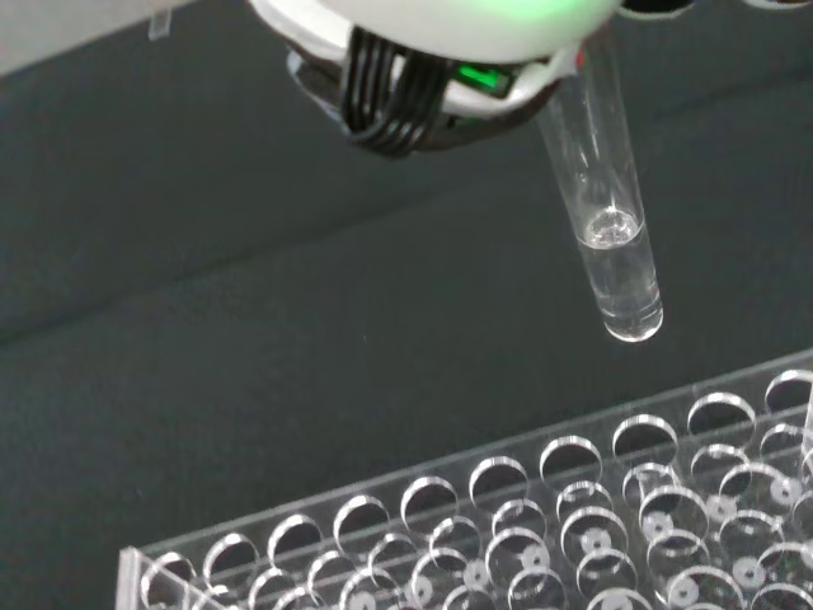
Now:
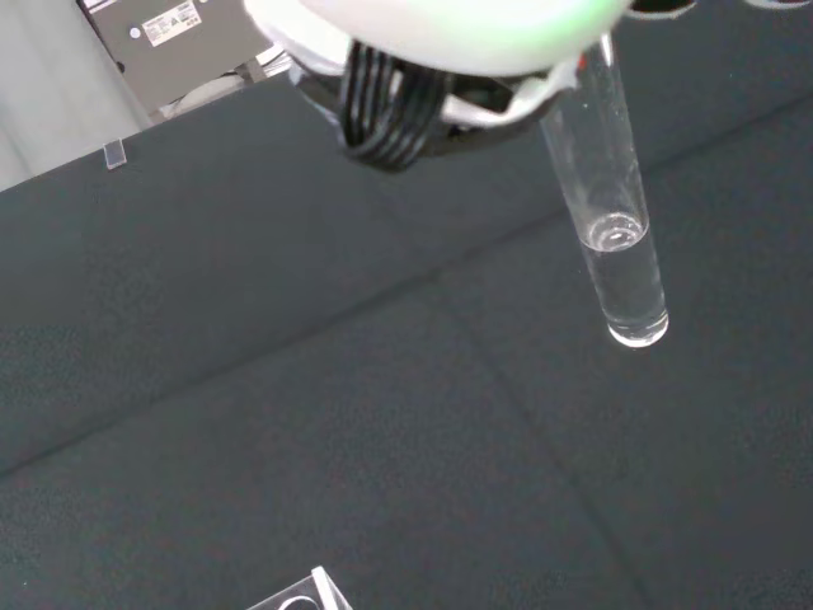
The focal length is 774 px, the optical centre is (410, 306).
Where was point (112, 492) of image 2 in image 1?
[470, 259]
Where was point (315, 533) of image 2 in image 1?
[741, 333]
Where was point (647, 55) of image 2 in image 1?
out of view
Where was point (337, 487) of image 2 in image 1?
[769, 285]
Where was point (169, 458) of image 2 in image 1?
[537, 231]
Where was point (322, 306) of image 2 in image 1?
[732, 79]
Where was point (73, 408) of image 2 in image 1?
[420, 170]
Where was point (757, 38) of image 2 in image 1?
out of view
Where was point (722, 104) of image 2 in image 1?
out of view
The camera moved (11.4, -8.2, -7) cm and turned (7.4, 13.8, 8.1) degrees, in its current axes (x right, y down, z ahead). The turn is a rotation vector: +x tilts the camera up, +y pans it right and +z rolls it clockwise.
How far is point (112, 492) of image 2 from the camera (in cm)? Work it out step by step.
Same point in image 1: (470, 259)
Lens distortion: small
Corrected for the turn = (470, 259) rotated by (-7.4, -13.8, -8.1) degrees = (282, 365)
Disparity in x = 282 − 112 = 170 px
Pixels from centre = 282 − 410 = -128 px
Depth = (focal length × move right − pixels from centre × move ahead) ÷ disparity = (774 × 11.4 − (-128) × (-7)) ÷ 170 = (8823.6 − 896) ÷ 170 = 7927.6 ÷ 170 = 46.6 cm
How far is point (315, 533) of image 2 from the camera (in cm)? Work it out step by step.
Same point in image 1: (741, 333)
Lens distortion: small
Corrected for the turn = (741, 333) rotated by (-7.4, -13.8, -8.1) degrees = (547, 397)
Disparity in x = 547 − 315 = 232 px
Pixels from centre = 547 − 410 = 137 px
Depth = (focal length × move right − pixels from centre × move ahead) ÷ disparity = (774 × 11.4 − 137 × (-7)) ÷ 232 = (8823.6 − (-959)) ÷ 232 = 9782.6 ÷ 232 = 42.2 cm
